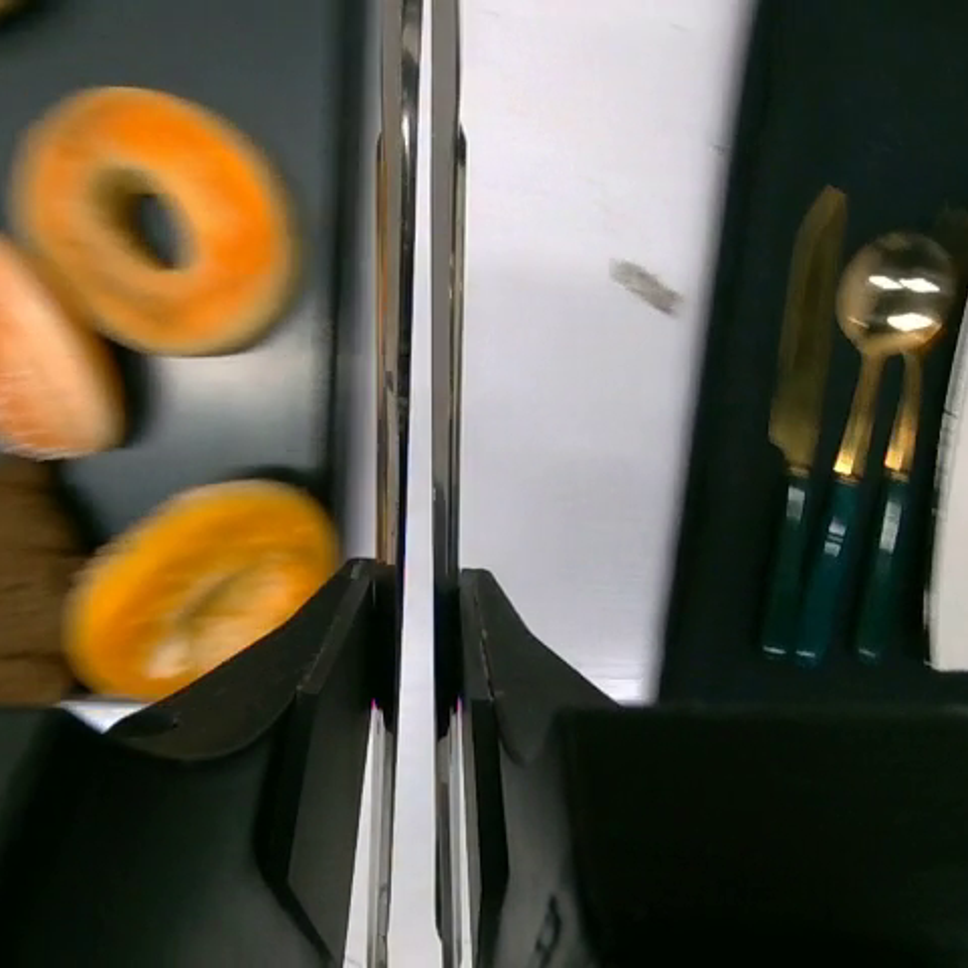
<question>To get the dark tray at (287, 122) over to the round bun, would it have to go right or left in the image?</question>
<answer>left</answer>
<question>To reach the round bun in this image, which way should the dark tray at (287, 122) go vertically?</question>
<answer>down</answer>
